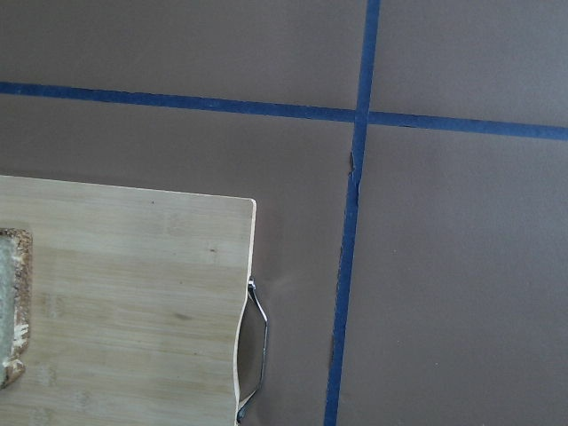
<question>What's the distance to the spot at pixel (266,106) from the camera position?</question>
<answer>0.336 m</answer>
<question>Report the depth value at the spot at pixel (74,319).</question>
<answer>0.335 m</answer>
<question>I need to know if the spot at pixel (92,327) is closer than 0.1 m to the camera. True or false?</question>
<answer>False</answer>
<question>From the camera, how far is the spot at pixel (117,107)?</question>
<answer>0.345 m</answer>
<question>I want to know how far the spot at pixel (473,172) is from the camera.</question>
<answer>0.327 m</answer>
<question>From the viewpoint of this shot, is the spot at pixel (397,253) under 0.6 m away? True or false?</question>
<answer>True</answer>
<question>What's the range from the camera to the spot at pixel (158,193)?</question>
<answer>0.331 m</answer>
